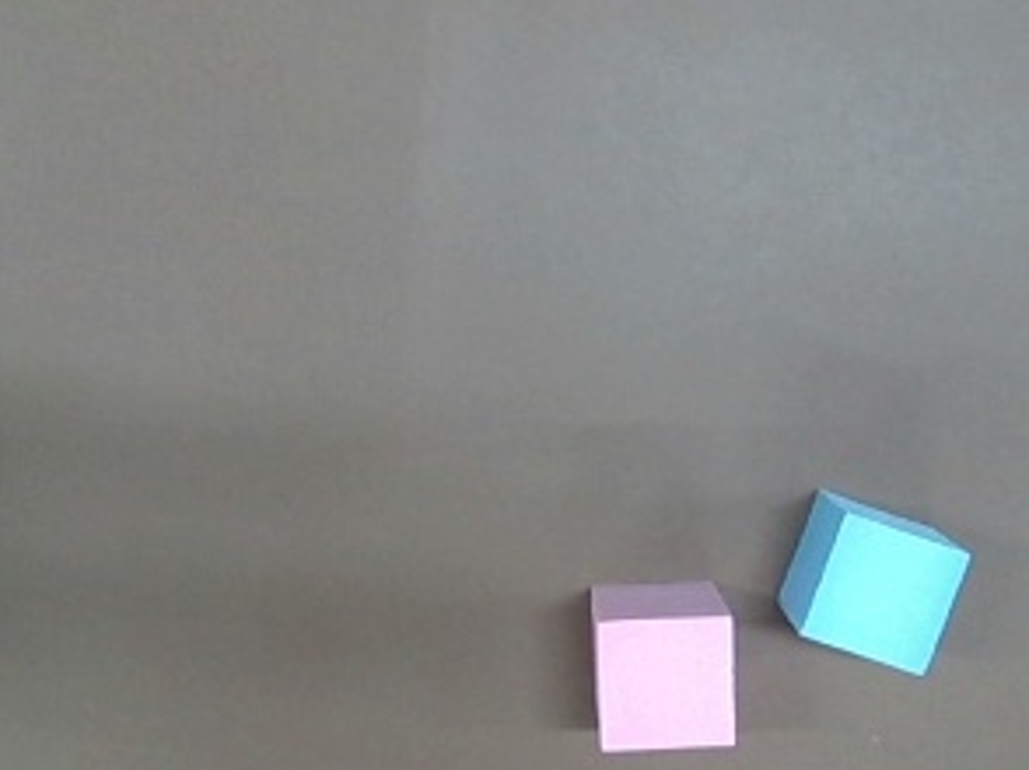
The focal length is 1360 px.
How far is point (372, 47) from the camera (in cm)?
62.7
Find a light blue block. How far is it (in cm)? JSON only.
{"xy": [876, 575], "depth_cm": 60.3}
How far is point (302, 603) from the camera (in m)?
0.653
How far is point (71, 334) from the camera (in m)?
0.636
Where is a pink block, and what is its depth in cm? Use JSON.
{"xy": [659, 635], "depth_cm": 59.8}
